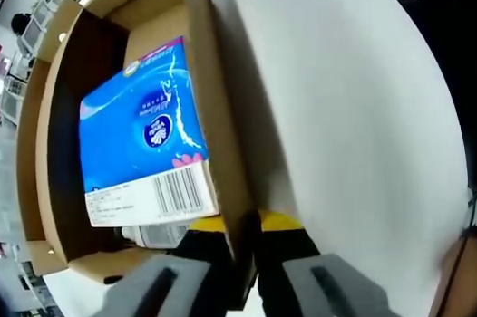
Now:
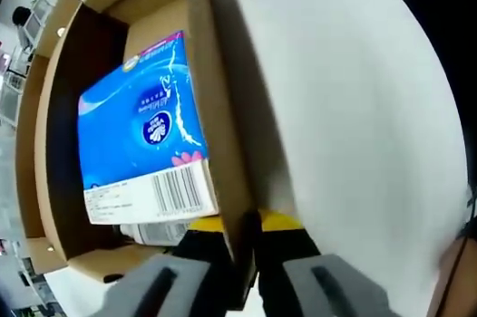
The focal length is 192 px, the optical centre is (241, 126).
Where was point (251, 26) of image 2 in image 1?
[250, 31]
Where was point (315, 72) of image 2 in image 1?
[312, 74]
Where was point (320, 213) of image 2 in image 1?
[320, 213]
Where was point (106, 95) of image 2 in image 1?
[108, 99]
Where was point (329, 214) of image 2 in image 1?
[329, 214]
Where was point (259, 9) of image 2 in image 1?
[258, 14]
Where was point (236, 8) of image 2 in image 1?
[235, 13]
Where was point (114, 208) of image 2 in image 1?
[115, 210]
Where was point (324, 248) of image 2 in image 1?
[323, 248]
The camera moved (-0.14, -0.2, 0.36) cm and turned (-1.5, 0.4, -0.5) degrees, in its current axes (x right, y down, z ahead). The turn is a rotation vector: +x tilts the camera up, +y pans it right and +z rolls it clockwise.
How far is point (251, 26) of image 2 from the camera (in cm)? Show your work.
Match in image 1: (250, 31)
Lens distortion: too large to triangulate
Depth ~ 17.9 cm
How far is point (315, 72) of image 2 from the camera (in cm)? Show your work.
Match in image 1: (312, 74)
Lens distortion: too large to triangulate
Depth ~ 15.9 cm
